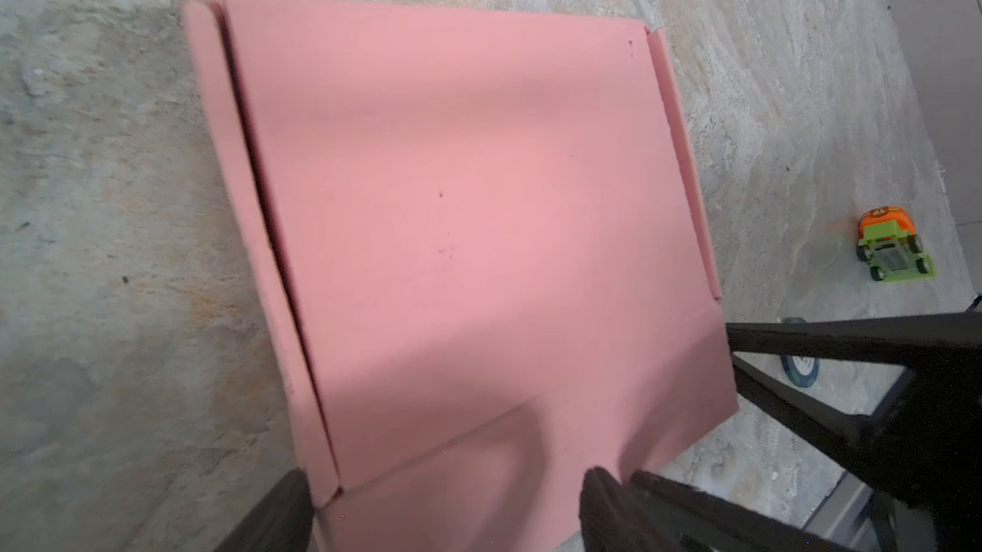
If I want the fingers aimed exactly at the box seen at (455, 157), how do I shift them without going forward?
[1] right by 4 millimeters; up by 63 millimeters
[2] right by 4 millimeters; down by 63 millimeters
1
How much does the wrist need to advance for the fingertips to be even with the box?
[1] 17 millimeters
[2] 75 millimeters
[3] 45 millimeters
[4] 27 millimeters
3
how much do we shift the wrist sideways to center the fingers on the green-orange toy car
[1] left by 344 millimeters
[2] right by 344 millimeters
2
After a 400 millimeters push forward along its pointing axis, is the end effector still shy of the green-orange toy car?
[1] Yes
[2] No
2
